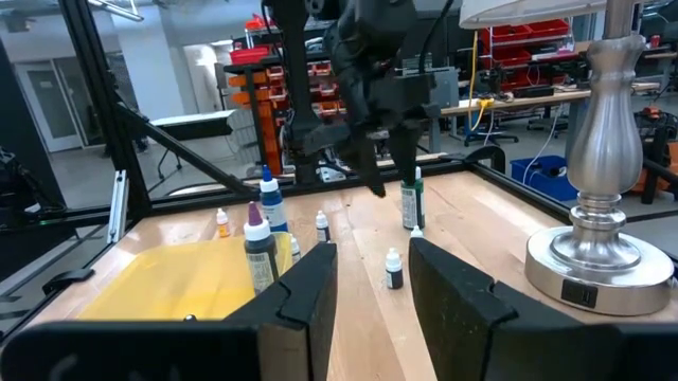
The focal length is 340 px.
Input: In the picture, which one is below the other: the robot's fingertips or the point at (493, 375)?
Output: In the picture, the point at (493, 375) is below the robot's fingertips.
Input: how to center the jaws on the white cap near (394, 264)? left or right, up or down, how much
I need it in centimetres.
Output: Correction is 4.9cm right and 15.7cm down.
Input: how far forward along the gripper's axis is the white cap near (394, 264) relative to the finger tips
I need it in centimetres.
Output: 23.9cm from the fingertips.
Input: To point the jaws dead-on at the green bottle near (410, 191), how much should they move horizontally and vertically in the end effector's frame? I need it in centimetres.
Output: It's 9.2cm right and 12.2cm down.
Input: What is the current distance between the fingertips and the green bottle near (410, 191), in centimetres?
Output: Looks like 41.1cm.
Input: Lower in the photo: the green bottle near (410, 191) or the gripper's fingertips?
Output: The gripper's fingertips are lower in the photo.
